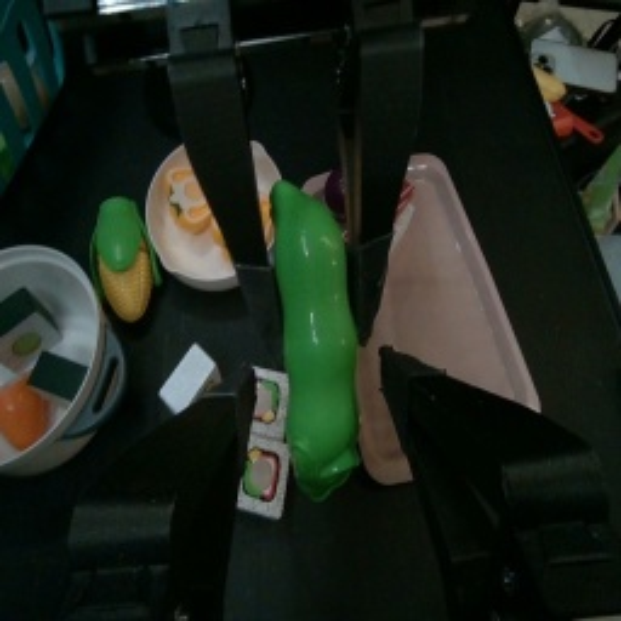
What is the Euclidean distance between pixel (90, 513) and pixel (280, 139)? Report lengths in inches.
approximately 14.2 in

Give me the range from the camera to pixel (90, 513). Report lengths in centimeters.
approximately 7.0 cm

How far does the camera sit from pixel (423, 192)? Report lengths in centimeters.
approximately 38.1 cm

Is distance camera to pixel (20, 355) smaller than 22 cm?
no

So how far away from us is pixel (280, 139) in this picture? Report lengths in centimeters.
approximately 39.3 cm

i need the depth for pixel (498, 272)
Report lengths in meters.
approximately 0.357 m

